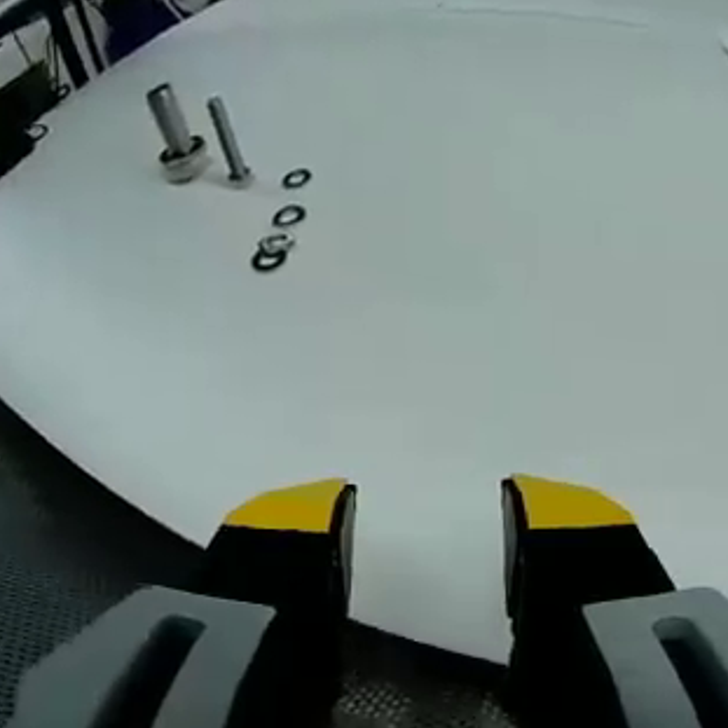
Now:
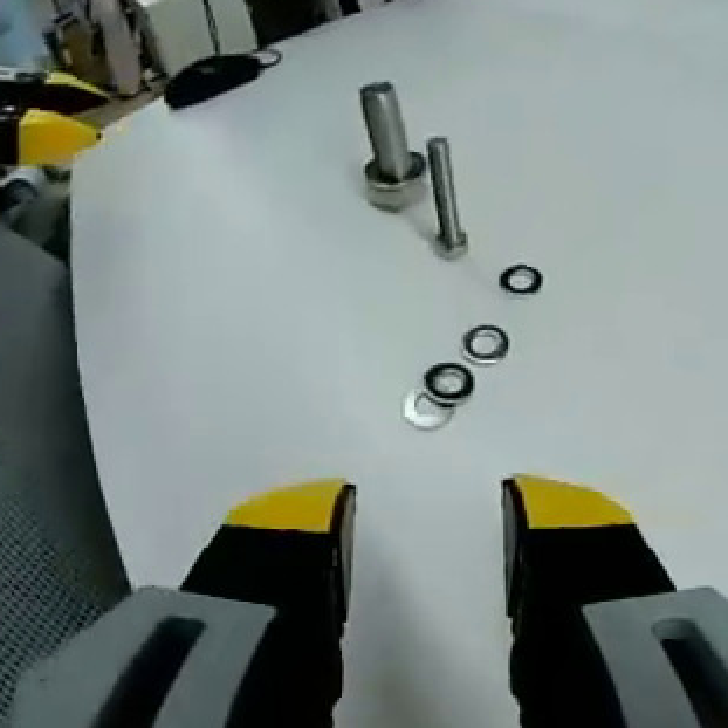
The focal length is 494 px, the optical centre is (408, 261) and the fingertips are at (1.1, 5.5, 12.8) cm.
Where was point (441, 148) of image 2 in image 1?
[217, 105]
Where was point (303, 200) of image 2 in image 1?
[119, 200]
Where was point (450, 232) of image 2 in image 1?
[237, 169]
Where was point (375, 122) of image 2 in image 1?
[163, 115]
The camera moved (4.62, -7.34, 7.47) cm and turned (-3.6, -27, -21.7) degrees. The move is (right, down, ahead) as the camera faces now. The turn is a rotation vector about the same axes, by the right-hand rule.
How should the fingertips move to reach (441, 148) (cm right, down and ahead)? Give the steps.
Match in image 1: (217, 105)
Lens distortion: too large to triangulate
Depth by eye ≈ 19.7 cm
Right of the camera = (x − centre x) × depth / focal length = (441 − 408) × 19.7 / 494 = 1.3 cm
Down from the camera = (y − centre y) × depth / focal length = (148 − 261) × 19.7 / 494 = -4.5 cm
Offset = (right, down, depth) − fingertips = (1.3, -4.5, 19.7) − (1.1, 5.5, 12.8) = (0.2, -10.0, 6.9) cm
Between the fingers? no
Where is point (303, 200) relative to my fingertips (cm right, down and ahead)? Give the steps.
Match in image 1: (119, 200)
Lens distortion: too large to triangulate
Depth by eye ≈ 29.0 cm
Right of the camera ≈ -6.3 cm
Down from the camera ≈ -3.7 cm
Offset = (right, down, depth) − fingertips = (-6.3, -3.7, 29.0) − (1.1, 5.5, 12.8) = (-7.4, -9.2, 16.2) cm
Between the fingers? no
